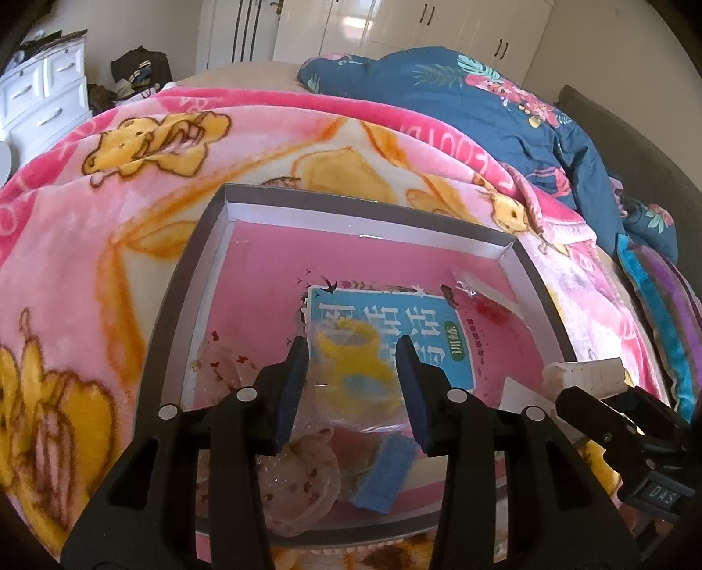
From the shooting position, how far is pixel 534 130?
0.379 m

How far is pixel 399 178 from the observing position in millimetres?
336

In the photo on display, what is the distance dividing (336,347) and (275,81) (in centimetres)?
88.0

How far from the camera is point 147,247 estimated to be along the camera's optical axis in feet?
0.569

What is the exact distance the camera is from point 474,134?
0.380 metres

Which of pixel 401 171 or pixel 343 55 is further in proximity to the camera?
pixel 343 55

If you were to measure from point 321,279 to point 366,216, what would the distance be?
0.236 feet

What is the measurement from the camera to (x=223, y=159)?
0.276m

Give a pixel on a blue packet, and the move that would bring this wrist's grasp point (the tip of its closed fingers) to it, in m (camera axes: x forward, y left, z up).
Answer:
(386,474), offset (-0.031, -0.017, -0.055)

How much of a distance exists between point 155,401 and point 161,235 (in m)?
0.145

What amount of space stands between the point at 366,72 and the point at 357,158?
0.302 metres

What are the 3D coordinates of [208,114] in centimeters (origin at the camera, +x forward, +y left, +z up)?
(30.3, 21.1, 24.4)

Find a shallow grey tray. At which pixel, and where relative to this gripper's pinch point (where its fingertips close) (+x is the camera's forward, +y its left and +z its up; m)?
[211,246], offset (0.048, 0.102, 0.059)

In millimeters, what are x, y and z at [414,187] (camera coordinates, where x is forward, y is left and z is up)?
(328, -82, 119)

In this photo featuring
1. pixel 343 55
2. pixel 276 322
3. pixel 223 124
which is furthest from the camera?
pixel 343 55

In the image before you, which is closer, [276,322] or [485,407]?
[485,407]

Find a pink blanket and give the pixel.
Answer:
[110,228]

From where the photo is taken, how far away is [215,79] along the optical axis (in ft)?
2.080

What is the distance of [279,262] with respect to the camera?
0.663 ft

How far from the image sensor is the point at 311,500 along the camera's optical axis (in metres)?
0.080
